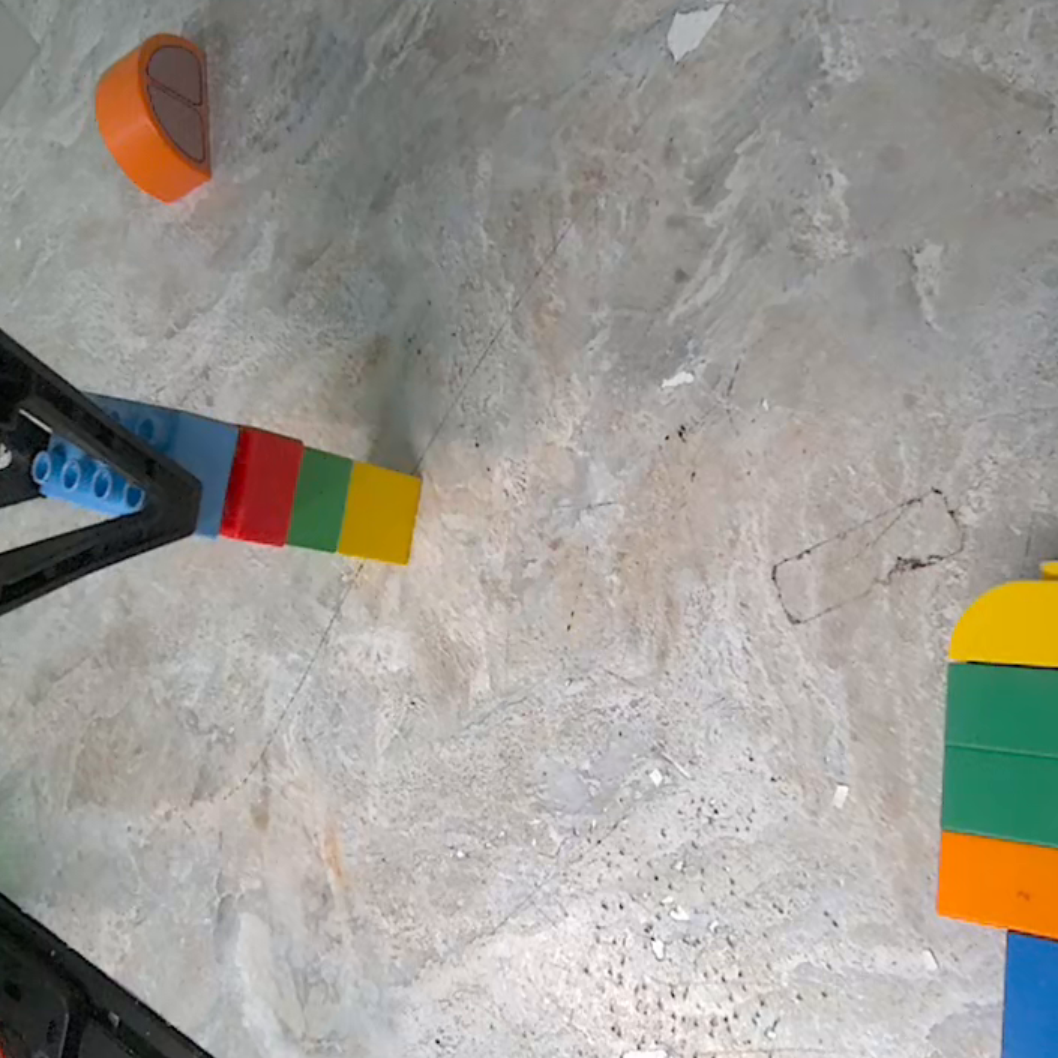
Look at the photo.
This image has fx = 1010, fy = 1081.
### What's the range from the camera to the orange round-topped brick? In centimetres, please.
45.3

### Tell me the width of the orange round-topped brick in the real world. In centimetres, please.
4.9

